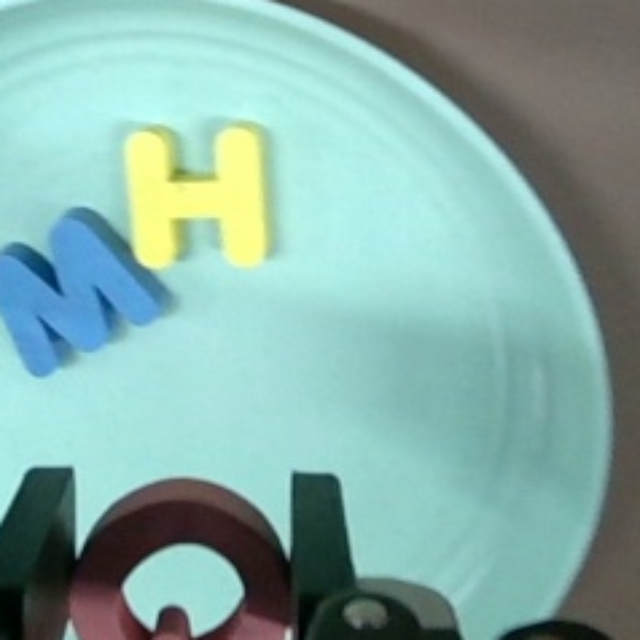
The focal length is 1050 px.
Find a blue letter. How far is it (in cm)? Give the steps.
Pixel: (71, 302)
Opposite edges: (48, 237), (104, 345)
Span in pixels = √((104 - 48)² + (345 - 237)²) = 122 px
True span ≈ 2.9 cm
Depth = focal length · true span / span in pixels = 1050 · 2.9 / 122 = 25.0 cm
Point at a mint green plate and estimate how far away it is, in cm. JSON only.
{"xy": [407, 350], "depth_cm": 24.1}
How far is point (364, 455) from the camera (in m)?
0.25
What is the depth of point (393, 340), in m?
0.24
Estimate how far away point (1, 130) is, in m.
0.24
